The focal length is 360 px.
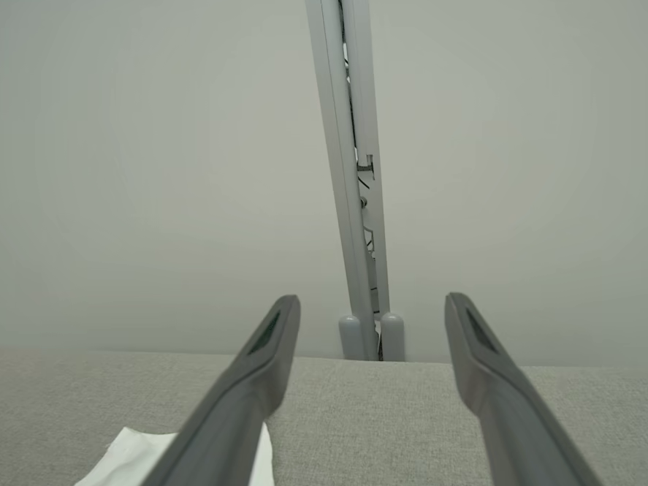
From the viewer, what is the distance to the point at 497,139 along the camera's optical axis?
0.447 meters

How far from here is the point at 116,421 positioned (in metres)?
0.325

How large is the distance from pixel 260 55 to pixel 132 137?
24.8 cm

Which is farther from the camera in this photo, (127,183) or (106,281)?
(106,281)

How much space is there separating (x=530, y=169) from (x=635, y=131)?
0.121m

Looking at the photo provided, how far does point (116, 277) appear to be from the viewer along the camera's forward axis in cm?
72.6

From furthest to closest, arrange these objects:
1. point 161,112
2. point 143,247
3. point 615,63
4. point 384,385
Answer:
point 143,247 > point 161,112 > point 615,63 > point 384,385

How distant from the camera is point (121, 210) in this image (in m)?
0.661

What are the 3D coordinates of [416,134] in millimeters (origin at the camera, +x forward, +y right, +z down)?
(479, 121, -143)

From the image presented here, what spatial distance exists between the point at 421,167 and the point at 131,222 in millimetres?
502

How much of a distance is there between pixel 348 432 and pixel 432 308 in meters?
0.343

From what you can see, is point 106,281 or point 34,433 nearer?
point 34,433

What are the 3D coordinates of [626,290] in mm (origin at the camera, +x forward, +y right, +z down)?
(448, 420, 64)

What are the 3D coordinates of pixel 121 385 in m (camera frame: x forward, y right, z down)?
(0.382, -0.208, 0.147)

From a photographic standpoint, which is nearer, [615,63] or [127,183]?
[615,63]

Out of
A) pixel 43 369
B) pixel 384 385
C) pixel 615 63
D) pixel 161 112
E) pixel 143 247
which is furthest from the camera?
pixel 143 247

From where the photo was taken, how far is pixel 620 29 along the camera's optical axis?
366 millimetres

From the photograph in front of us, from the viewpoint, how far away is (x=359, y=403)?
29.2 centimetres

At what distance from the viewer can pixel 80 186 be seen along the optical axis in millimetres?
655

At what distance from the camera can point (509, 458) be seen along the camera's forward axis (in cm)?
6.0

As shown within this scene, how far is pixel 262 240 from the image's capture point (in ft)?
1.989

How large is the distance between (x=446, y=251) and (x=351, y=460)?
1.165 feet

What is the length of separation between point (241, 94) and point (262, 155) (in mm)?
83
